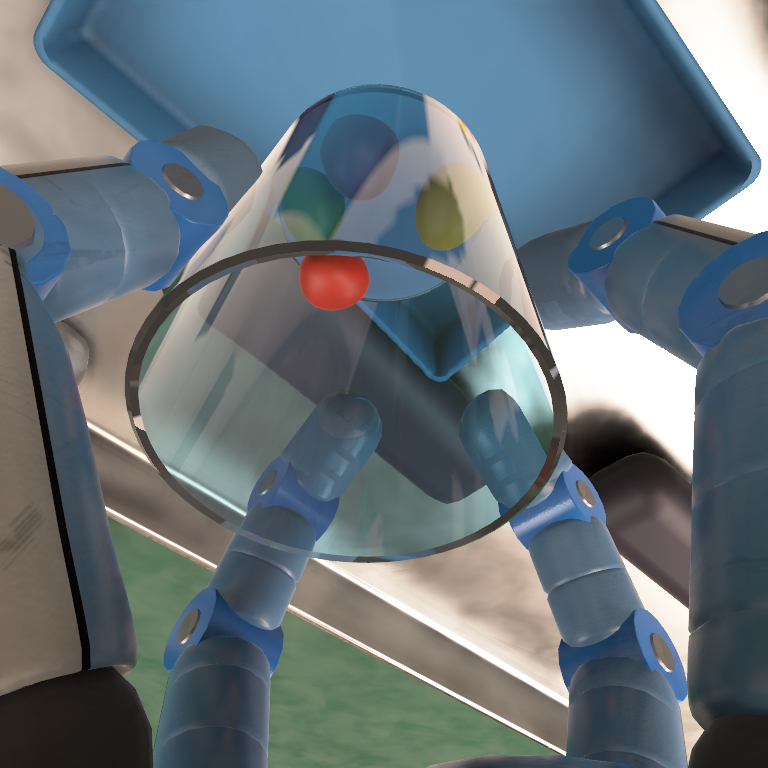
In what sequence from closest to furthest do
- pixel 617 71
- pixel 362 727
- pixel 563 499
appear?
pixel 563 499 < pixel 617 71 < pixel 362 727

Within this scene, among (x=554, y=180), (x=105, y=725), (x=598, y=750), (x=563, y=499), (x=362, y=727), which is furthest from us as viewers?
(x=362, y=727)

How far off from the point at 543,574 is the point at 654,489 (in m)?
0.236

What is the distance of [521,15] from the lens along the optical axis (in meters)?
0.227

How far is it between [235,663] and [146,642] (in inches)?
21.09

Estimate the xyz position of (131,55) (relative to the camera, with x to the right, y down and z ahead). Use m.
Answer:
(-0.100, -0.130, 0.244)

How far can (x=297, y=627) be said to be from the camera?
0.542 metres

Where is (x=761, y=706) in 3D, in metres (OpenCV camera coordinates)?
(0.027, 0.023, 0.044)

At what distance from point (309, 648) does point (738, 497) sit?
22.45 inches

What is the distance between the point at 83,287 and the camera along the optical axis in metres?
0.073

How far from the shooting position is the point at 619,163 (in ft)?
0.850

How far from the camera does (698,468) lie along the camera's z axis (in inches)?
2.41

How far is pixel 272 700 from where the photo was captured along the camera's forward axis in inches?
25.19

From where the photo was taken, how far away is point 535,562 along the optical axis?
0.135m

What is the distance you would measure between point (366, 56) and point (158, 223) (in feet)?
0.623

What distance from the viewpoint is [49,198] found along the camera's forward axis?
0.069m

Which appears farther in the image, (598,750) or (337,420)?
(337,420)

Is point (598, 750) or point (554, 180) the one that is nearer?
point (598, 750)

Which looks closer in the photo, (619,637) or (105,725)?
(105,725)

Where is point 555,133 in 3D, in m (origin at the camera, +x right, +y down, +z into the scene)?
(0.070, -0.103, 0.253)

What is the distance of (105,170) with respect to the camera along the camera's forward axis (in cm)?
8.0

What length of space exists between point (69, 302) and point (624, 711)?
4.17 inches

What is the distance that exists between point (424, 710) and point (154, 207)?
66.0 centimetres
